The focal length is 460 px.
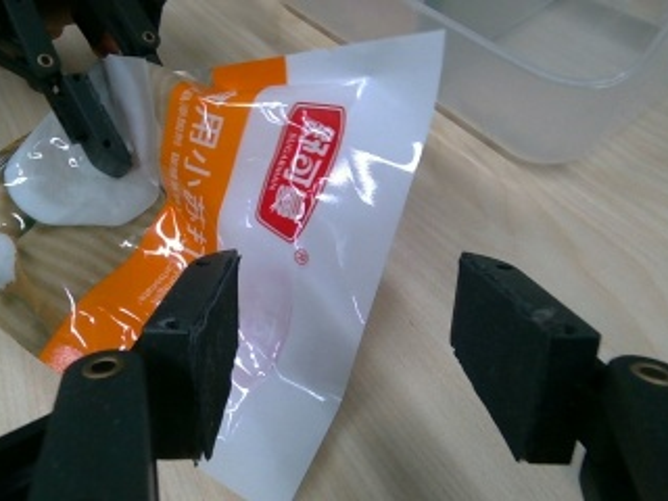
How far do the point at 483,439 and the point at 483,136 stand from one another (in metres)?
0.130

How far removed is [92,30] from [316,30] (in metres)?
0.125

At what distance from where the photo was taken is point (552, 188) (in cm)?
19.6

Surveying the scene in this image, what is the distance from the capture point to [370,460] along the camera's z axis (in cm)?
14.4

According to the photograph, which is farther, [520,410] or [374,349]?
[374,349]

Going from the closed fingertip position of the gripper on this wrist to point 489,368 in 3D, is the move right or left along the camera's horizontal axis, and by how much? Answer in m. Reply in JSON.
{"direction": "right", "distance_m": 0.029}

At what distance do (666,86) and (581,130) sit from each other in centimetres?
6.4

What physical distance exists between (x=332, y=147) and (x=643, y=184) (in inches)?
5.41

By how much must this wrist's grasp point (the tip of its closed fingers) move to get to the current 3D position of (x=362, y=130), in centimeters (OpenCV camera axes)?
(0.8, -4.4, 2.9)

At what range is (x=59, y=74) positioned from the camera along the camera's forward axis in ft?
0.547

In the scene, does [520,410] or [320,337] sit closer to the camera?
[520,410]

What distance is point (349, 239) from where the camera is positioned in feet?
0.473

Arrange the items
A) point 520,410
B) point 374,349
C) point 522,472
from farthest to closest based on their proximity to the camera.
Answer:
point 374,349
point 522,472
point 520,410

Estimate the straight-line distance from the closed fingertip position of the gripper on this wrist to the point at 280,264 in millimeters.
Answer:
43

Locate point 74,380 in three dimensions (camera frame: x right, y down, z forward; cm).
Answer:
(-3.6, 1.8, 6.0)

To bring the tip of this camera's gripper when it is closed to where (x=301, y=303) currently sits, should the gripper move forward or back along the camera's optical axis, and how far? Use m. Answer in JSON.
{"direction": "forward", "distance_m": 0.039}

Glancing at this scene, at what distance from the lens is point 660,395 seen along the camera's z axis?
0.064m

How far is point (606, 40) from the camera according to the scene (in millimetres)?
244

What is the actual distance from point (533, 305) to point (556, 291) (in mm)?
104

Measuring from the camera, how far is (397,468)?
14.2cm

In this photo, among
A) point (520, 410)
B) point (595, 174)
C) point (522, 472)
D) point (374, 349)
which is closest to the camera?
point (520, 410)

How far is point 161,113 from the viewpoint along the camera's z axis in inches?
6.61

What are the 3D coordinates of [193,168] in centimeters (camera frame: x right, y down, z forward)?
(-5.1, -3.0, 16.2)

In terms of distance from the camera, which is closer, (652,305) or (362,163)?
(362,163)

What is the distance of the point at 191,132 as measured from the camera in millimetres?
161

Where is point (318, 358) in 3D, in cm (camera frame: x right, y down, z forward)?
(-0.6, 3.6, 15.4)
